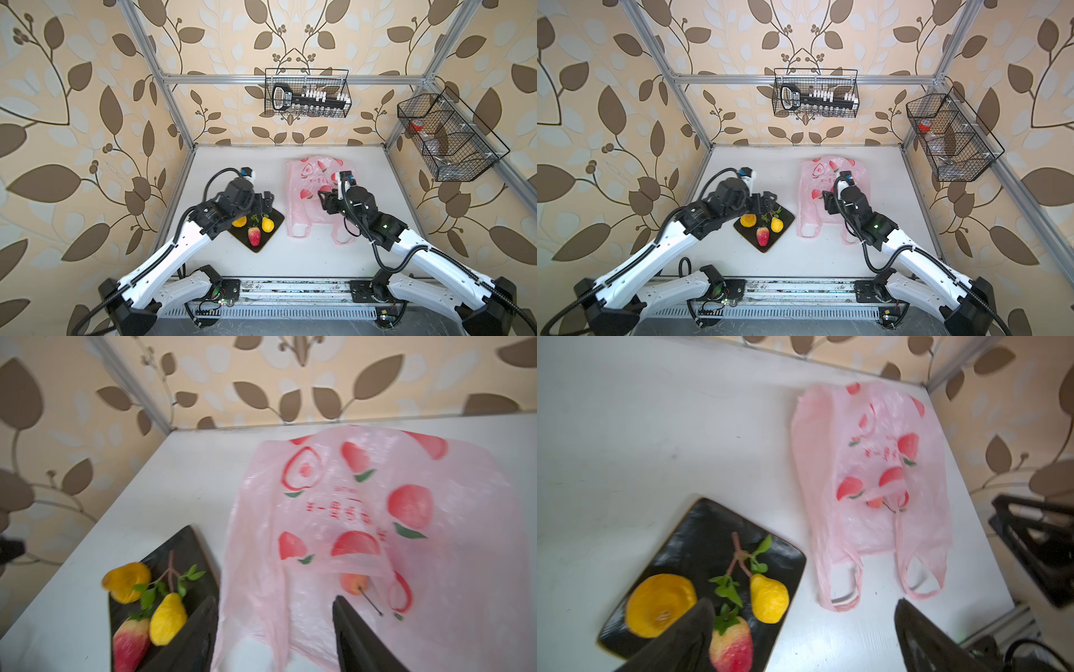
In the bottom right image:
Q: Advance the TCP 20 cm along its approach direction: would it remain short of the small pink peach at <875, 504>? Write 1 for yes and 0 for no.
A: 1
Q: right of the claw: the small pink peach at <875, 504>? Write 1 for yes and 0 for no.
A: 1
